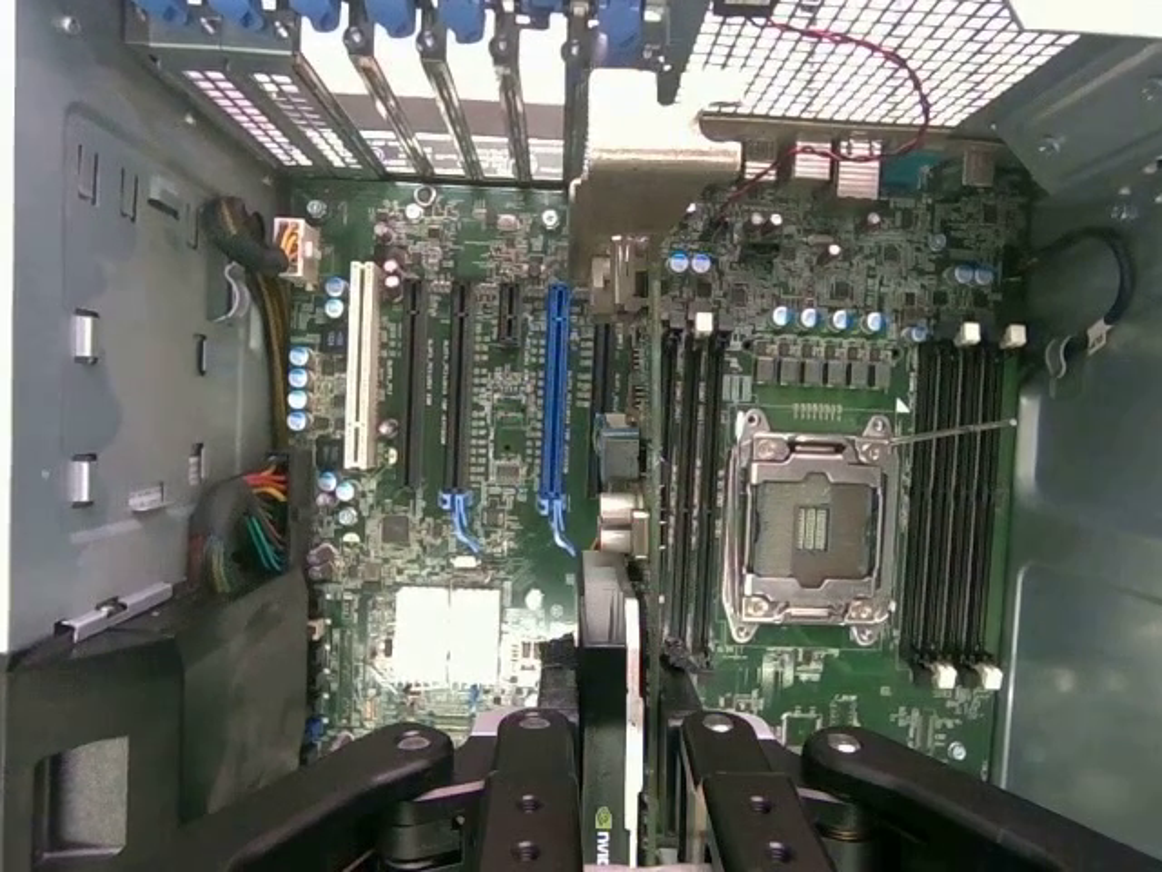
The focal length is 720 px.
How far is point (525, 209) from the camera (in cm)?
30.8
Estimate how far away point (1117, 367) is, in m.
0.263
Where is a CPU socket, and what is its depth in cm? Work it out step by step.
Position in the image: (808, 518)
Edges: (805, 624), (813, 434)
Apparent size = sqrt((813 - 805)**2 + (624 - 434)**2) = 190 px
True size ~ 8.4 cm
Depth = focal length * true size / apparent size = 720 * 8.4 / 190 = 31.8 cm
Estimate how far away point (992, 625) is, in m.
0.318
